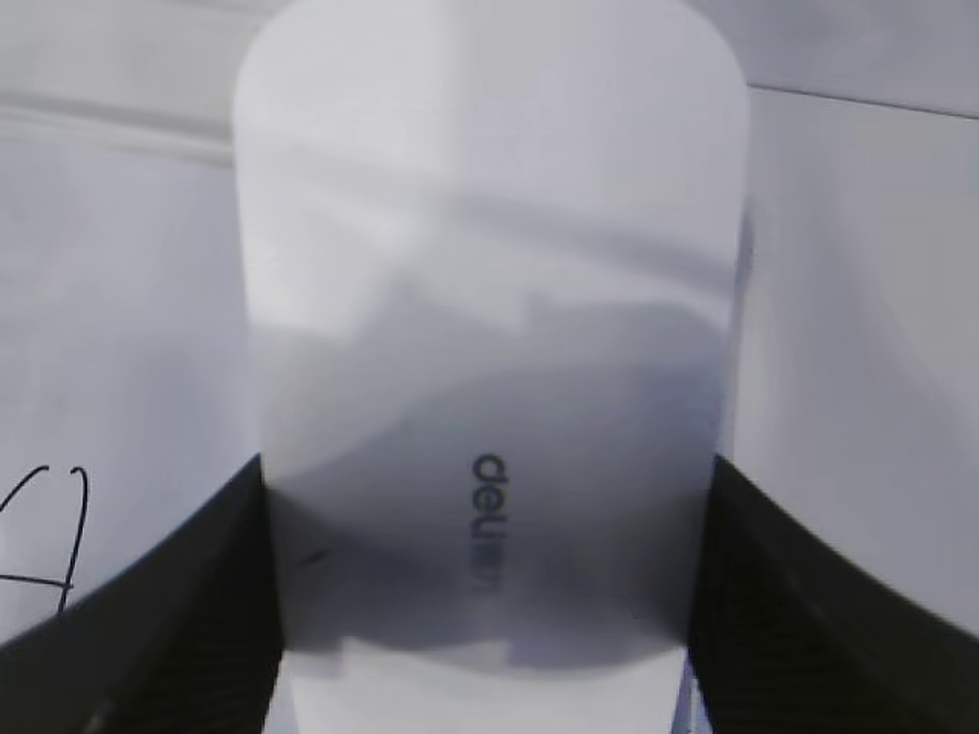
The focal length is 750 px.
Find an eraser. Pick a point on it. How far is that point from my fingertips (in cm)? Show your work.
Where the fingertips would meet: at (485, 496), depth ≈ 12.1 cm
Eraser: at (490, 306), depth ≈ 9.3 cm
Forward = object depth − fingertip depth = 9.3 − 12.1 = -2.8 cm
Right of the fingertips ≈ 0.1 cm
Down from the fingertips ≈ -2.9 cm
Distance = √(forward² + right² + down²) = √((-2.8)² + 0.1² + (-2.9)²) = 4.0 cm
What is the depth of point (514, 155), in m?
0.088
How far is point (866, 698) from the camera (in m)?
0.062
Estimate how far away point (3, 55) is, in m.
0.425
